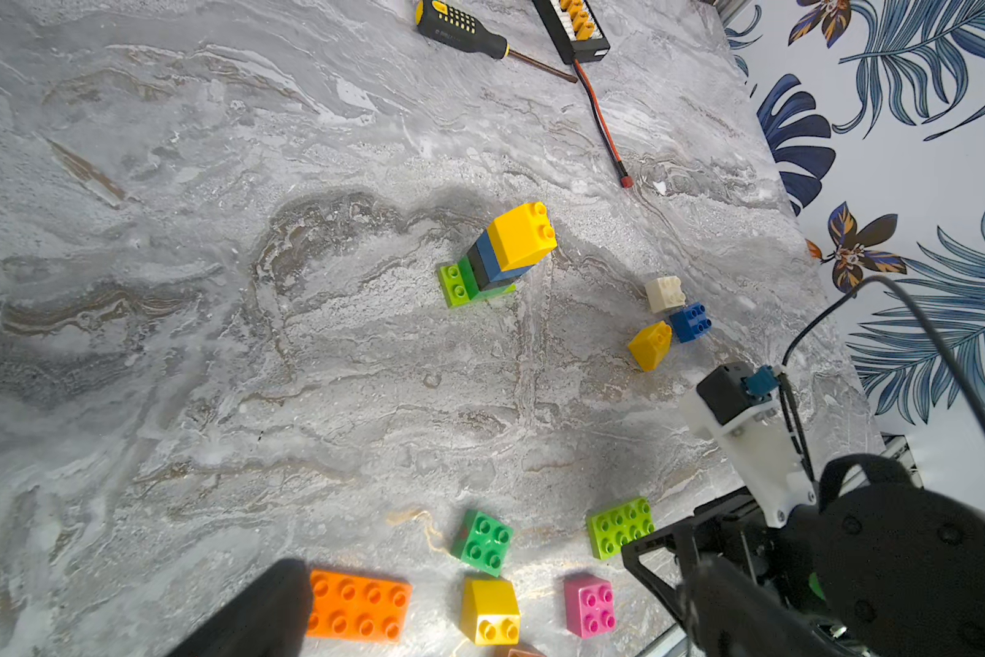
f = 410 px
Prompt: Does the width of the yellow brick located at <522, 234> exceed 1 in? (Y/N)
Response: Y

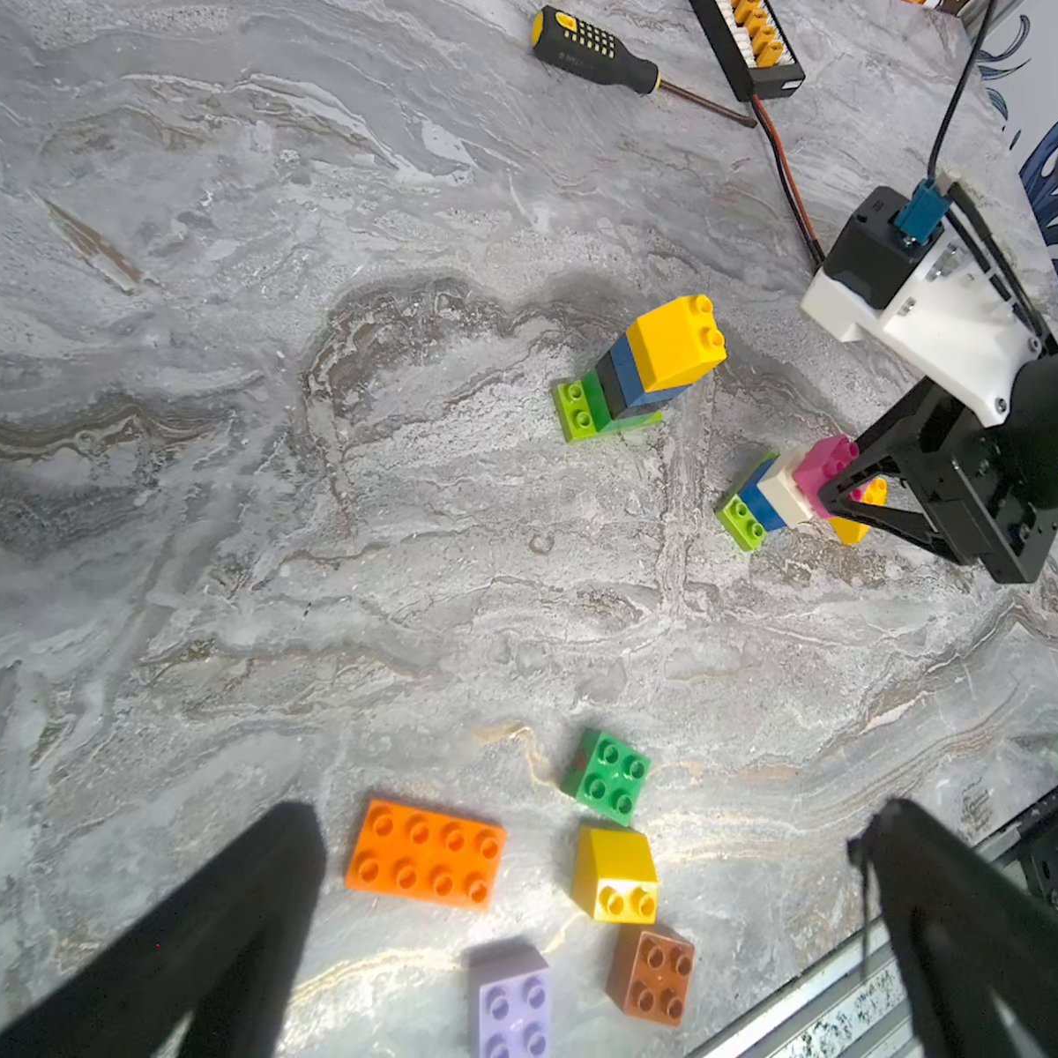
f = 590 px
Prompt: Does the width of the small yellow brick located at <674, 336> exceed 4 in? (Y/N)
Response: N

